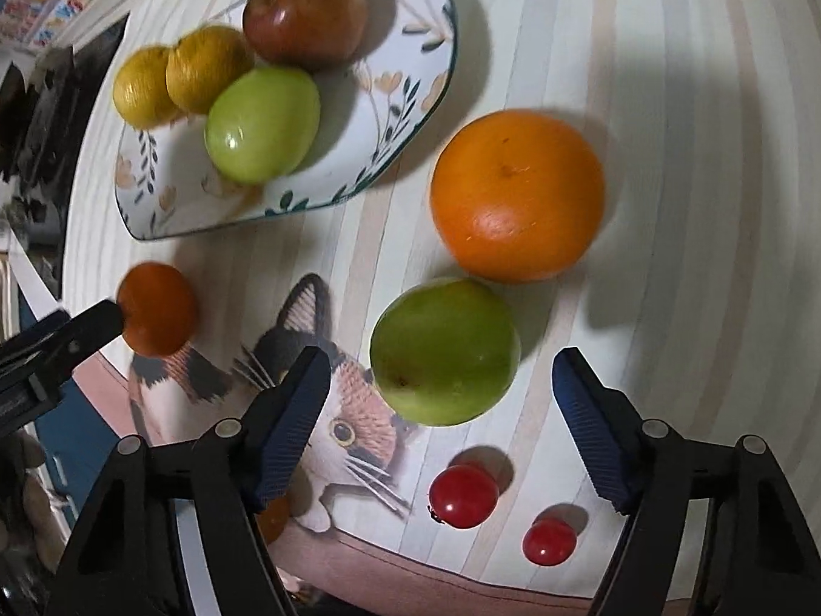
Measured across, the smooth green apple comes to 0.050m.
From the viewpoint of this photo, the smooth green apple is 0.110m away.
